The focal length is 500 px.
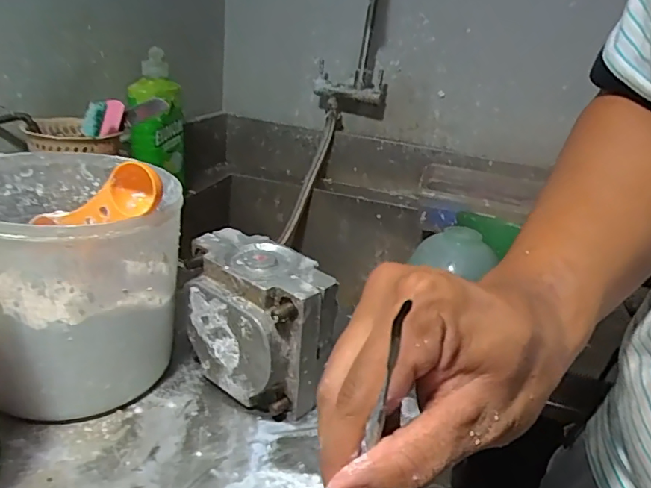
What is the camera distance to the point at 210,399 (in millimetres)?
407

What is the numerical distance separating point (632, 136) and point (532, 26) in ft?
2.252

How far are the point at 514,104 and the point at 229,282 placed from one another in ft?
2.403

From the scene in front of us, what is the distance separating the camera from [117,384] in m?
0.371

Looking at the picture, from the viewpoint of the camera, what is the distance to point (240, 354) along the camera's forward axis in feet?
1.251

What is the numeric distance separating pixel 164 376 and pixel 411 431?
0.938 feet

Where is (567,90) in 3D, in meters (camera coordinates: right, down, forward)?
(0.421, -0.266, 0.875)

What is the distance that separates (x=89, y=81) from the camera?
0.652m

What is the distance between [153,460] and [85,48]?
1.730 feet

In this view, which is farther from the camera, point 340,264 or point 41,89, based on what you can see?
point 340,264

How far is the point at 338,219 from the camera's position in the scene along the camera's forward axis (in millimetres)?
926

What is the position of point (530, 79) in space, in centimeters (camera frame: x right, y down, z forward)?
(36.7, -29.5, 90.3)

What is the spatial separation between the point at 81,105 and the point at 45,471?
0.473m

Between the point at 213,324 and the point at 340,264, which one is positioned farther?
the point at 340,264

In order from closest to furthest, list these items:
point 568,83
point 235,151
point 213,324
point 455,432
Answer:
point 455,432 → point 213,324 → point 568,83 → point 235,151

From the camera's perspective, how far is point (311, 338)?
14.49 inches

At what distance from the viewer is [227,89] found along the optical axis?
1142mm

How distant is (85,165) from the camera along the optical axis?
426 millimetres

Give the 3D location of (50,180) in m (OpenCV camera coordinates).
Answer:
(-0.230, -0.053, 0.421)

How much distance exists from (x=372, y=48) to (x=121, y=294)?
2.411ft

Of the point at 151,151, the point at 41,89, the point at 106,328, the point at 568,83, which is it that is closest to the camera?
the point at 106,328

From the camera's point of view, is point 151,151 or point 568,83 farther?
point 568,83

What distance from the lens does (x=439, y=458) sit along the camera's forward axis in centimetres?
18.5
